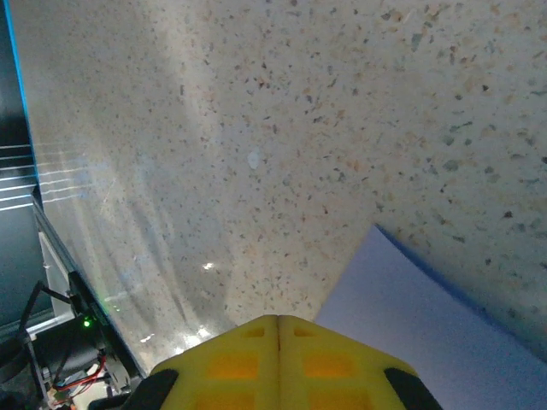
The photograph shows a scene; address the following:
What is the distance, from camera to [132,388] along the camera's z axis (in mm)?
383

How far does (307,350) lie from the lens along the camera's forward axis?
0.071 m

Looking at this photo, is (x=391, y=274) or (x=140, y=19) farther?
(x=140, y=19)

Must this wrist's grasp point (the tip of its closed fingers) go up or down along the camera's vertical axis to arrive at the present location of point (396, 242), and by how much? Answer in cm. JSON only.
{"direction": "up", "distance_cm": 2.3}

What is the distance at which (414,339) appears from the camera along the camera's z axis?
11.3 centimetres

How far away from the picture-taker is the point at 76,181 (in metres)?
0.364

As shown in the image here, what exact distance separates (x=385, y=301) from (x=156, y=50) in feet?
0.576

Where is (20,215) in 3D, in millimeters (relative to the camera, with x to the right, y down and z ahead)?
(-459, 13, 596)

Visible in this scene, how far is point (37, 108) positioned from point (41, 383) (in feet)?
1.065

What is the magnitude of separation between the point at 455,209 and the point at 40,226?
68.8cm

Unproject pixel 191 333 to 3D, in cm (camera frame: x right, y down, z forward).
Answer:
(-6.0, 9.0, 24.1)

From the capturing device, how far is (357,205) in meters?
0.117

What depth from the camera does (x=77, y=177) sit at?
0.358 metres

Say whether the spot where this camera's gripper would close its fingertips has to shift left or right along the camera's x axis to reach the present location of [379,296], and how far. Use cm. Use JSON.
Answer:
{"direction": "right", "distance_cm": 3.6}

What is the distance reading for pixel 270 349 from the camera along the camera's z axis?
7.0cm

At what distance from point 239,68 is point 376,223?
0.286ft

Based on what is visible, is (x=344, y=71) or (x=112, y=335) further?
(x=112, y=335)

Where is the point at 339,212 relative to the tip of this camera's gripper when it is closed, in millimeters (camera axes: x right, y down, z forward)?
(23, -33, 31)

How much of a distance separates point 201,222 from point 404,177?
126 mm

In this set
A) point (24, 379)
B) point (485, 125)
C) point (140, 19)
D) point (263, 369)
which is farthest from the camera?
point (24, 379)

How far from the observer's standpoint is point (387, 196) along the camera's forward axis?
109 mm

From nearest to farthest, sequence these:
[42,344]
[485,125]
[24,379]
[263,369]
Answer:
1. [263,369]
2. [485,125]
3. [24,379]
4. [42,344]

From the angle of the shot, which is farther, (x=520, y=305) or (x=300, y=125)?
(x=300, y=125)

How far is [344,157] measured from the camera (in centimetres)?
11.7

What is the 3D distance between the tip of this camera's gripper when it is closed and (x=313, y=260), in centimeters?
5.0

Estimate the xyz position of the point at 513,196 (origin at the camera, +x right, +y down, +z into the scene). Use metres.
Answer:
(0.060, -0.003, 0.084)

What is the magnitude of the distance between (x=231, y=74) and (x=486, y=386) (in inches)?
5.85
